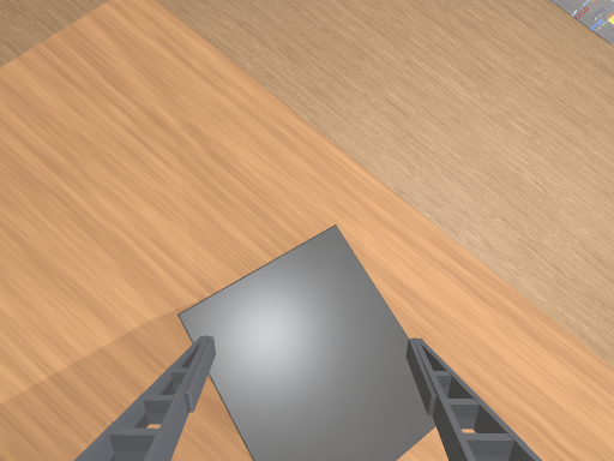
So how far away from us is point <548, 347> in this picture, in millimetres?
290

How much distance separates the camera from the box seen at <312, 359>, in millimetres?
175

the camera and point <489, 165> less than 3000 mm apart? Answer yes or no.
yes

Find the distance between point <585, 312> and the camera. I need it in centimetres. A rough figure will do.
101

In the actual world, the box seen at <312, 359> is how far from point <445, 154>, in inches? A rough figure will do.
42

